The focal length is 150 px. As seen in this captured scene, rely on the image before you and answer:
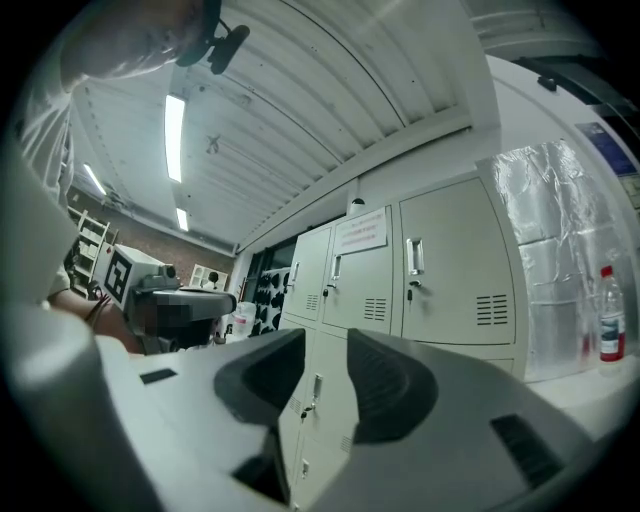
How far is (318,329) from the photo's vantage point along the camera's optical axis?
53.9 cm

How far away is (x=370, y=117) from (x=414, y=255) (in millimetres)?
1314

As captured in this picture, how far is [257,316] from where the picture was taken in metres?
2.809

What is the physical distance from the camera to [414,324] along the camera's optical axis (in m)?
0.318

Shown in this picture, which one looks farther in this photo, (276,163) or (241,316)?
(241,316)

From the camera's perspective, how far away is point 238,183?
1926mm

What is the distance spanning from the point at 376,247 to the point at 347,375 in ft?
1.348

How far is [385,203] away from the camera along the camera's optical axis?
0.512m

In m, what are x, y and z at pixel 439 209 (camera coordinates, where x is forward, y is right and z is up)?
(0.360, 0.324, 0.129)

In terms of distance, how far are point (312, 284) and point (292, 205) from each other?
180.9cm

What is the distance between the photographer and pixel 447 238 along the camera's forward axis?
12.79 inches

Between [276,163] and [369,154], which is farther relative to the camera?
[276,163]

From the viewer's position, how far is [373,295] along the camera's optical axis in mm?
431

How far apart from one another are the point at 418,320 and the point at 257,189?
7.873ft

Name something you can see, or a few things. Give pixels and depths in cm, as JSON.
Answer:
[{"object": "door handle", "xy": [316, 387], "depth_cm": 42.9}]

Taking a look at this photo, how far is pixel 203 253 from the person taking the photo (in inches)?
156.95

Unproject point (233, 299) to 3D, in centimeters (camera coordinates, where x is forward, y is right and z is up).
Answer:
(17.2, -11.7, -5.7)

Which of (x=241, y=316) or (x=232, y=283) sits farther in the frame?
(x=232, y=283)
